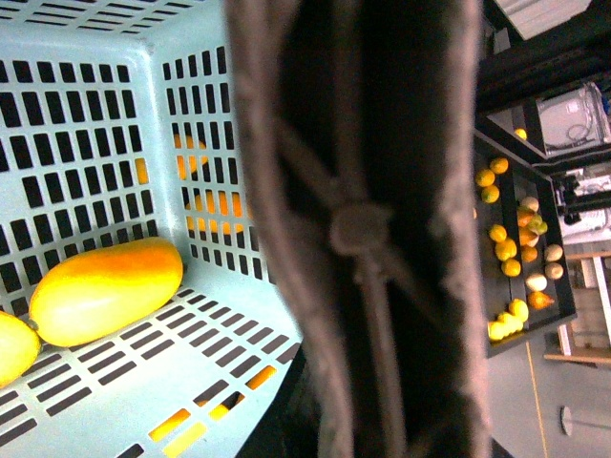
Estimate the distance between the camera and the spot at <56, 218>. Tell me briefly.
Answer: 27cm from the camera.
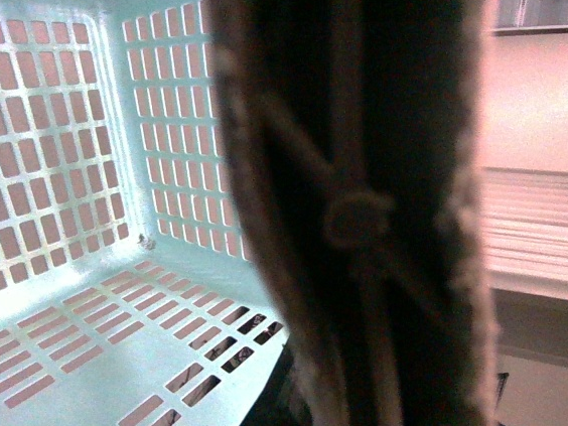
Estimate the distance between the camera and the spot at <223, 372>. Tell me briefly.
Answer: 24cm from the camera.
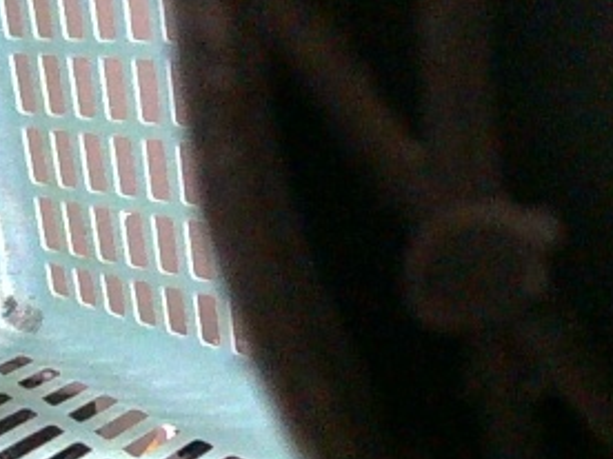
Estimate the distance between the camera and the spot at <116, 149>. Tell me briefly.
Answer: 30cm from the camera.
